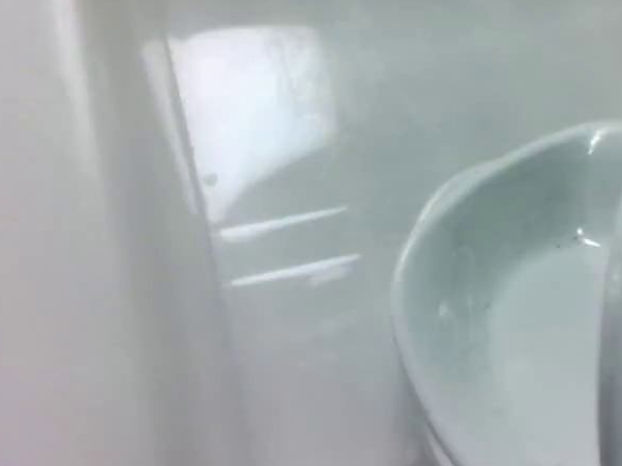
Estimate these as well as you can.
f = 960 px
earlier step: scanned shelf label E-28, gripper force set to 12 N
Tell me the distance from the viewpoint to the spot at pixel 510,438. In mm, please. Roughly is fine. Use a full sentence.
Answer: The range from the camera to the spot at pixel 510,438 is 278 mm.
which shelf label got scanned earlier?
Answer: E-28
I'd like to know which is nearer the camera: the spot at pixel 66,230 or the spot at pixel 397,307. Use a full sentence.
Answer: Between the spot at pixel 66,230 and the spot at pixel 397,307, the one that comes first in depth is the spot at pixel 66,230.
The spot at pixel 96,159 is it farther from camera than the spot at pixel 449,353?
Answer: no
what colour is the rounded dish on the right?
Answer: white
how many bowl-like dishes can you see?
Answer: just one
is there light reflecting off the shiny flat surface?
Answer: yes, there are bright reflections on it.
